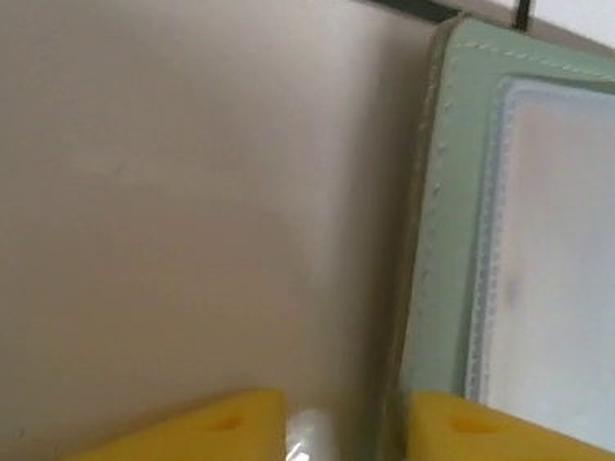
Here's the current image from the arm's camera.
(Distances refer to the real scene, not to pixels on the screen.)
Point 571,414 is how far from point 368,401?
Answer: 33 mm
Now find how far point 224,264 is from point 237,144.
Answer: 16 mm
Quick sanity check: point 237,144 more than 45 mm out from the camera?
Answer: Yes
